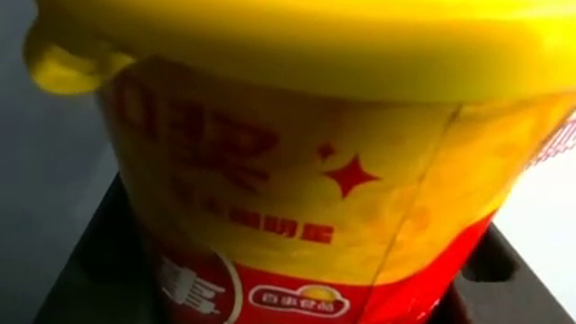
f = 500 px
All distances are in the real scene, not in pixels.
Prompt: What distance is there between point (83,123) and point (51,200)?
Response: Roughly 5.5 centimeters in a straight line.

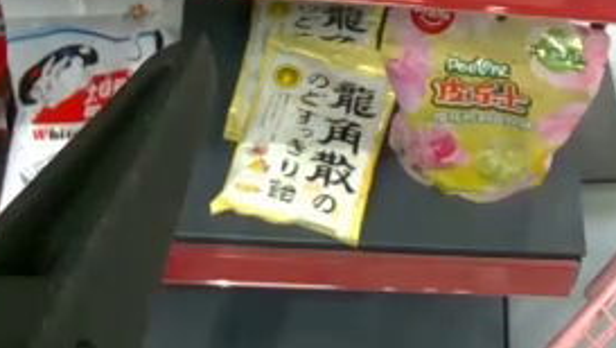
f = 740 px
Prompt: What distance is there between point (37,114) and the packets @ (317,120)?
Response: Roughly 23.9 centimeters in a straight line.

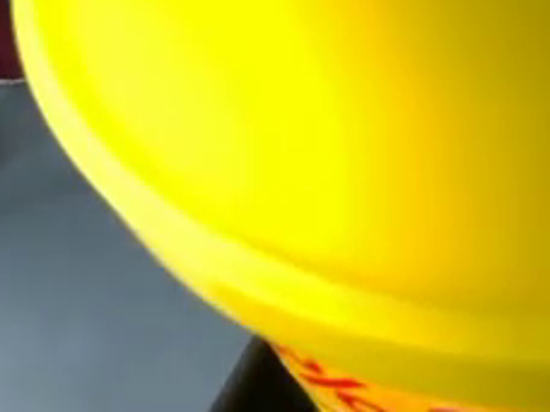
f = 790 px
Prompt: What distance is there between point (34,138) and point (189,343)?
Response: Roughly 12.6 centimeters in a straight line.

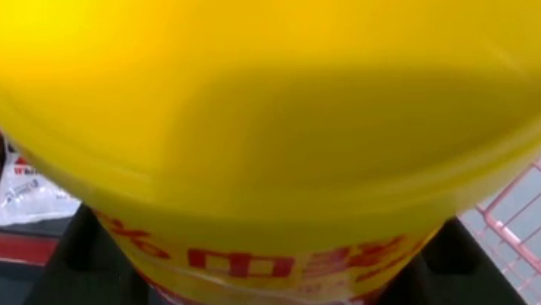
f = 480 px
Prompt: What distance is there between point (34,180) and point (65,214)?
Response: Roughly 6.5 centimeters in a straight line.

